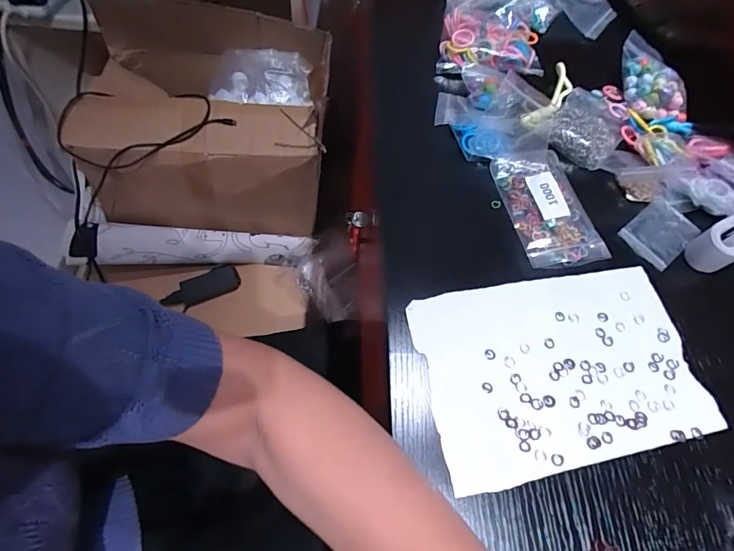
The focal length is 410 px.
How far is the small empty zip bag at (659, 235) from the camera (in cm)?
38.4
